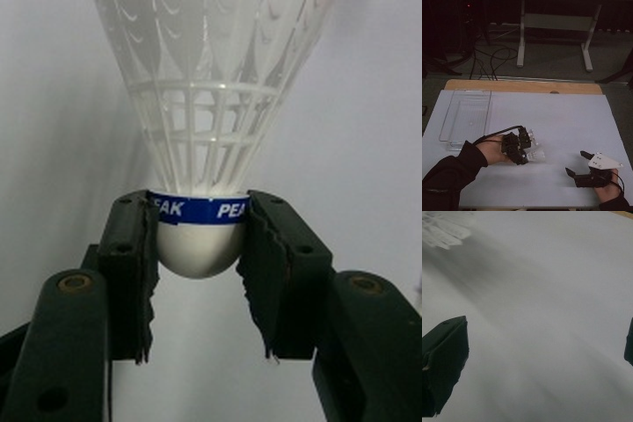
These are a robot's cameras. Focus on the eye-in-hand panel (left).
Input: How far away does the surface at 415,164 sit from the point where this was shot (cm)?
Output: 20.9 cm
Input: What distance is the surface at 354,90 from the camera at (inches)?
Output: 8.0 in
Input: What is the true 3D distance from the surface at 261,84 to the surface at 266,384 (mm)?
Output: 164 mm
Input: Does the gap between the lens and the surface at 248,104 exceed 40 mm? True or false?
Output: true
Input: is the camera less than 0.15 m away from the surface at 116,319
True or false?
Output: true
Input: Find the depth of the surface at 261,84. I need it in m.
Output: 0.072 m
